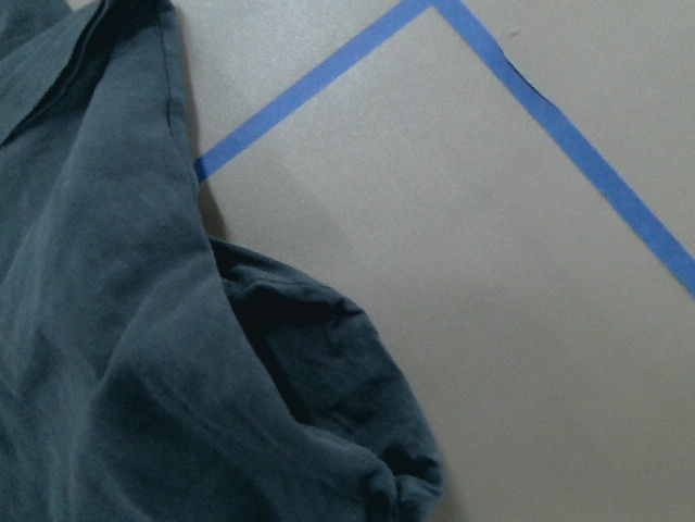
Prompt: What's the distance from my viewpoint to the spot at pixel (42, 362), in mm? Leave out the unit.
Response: 186

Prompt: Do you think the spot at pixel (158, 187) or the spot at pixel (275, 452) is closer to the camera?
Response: spot at pixel (275, 452)

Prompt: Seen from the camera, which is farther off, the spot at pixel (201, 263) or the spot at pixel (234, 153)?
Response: spot at pixel (234, 153)

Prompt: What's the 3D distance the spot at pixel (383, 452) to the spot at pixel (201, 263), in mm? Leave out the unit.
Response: 95

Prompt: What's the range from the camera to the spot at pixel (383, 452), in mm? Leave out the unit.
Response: 180

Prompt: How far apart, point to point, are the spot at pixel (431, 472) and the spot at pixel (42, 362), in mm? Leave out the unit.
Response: 147

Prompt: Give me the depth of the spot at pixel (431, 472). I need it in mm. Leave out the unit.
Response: 176

